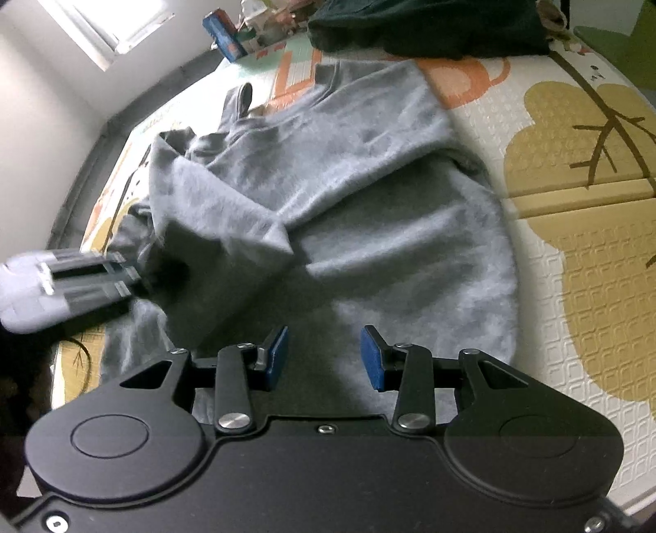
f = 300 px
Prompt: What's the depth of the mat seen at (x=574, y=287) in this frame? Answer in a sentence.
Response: The distance between the camera and the mat seen at (x=574, y=287) comes out to 18.7 centimetres.

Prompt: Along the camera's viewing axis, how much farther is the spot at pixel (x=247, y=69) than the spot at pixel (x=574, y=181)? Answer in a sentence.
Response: Along the optical axis, the spot at pixel (x=247, y=69) is offset behind the spot at pixel (x=574, y=181) by 38.0 centimetres.

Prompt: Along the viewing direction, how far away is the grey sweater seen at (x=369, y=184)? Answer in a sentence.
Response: The camera sees the grey sweater seen at (x=369, y=184) at a depth of 27.8 centimetres.

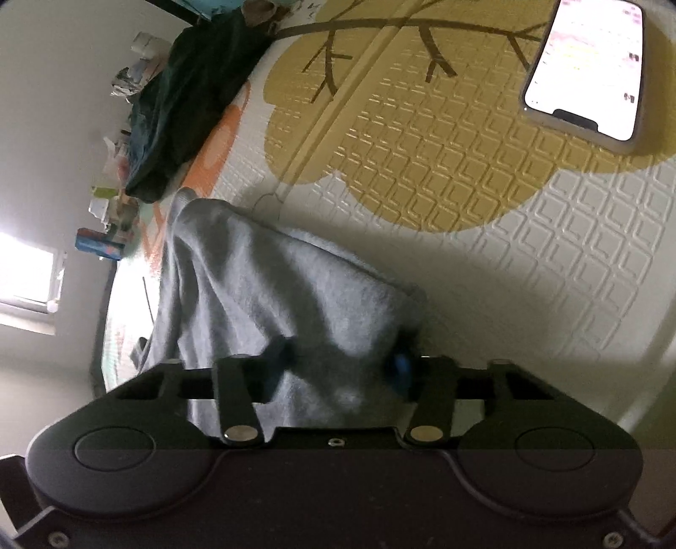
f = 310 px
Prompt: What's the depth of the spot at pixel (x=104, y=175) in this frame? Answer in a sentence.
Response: The distance between the camera and the spot at pixel (x=104, y=175) comes out to 75.2 centimetres.

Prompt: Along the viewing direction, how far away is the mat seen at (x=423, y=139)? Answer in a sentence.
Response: The camera sees the mat seen at (x=423, y=139) at a depth of 19.1 centimetres.

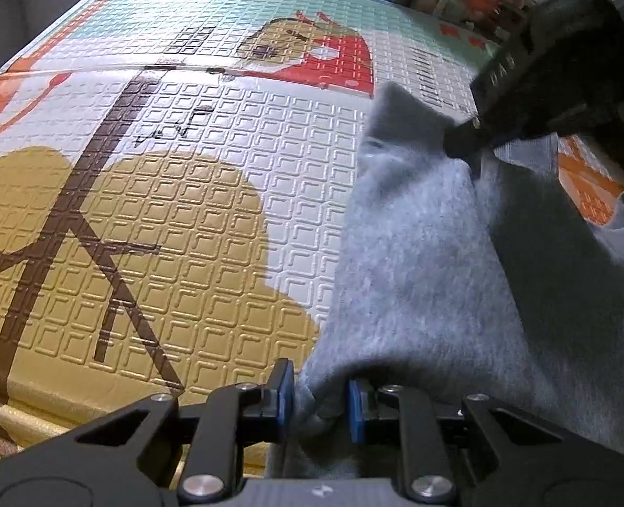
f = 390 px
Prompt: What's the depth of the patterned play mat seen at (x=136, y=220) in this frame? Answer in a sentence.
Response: The distance between the camera and the patterned play mat seen at (x=136, y=220) comes out to 20.0 centimetres.

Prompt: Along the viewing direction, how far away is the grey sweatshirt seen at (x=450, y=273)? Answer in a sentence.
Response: The camera sees the grey sweatshirt seen at (x=450, y=273) at a depth of 15.9 centimetres.

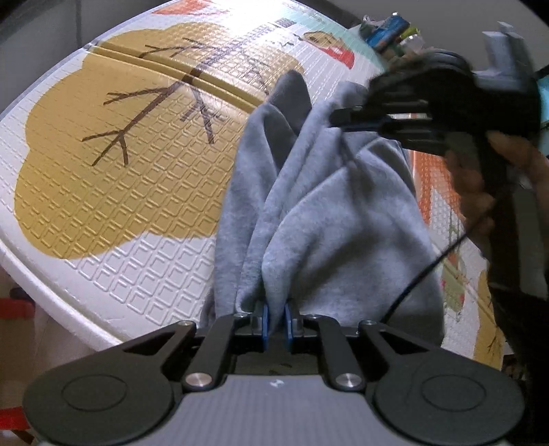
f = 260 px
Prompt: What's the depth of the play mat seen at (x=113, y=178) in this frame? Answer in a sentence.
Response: The distance between the camera and the play mat seen at (x=113, y=178) comes out to 19.0 centimetres.

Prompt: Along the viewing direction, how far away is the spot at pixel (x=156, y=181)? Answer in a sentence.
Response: The camera sees the spot at pixel (x=156, y=181) at a depth of 20.7 centimetres.

